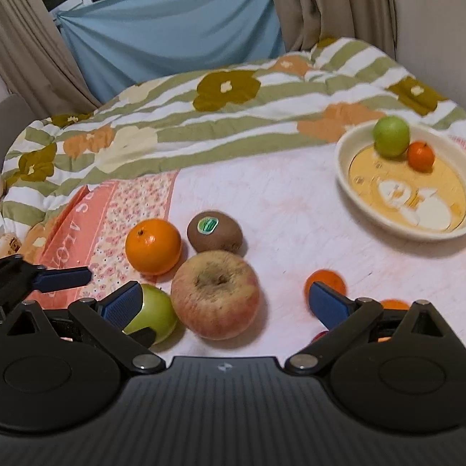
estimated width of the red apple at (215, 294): 0.071 m
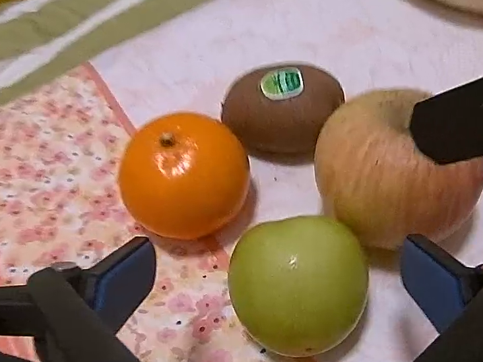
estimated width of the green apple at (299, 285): 0.053 m
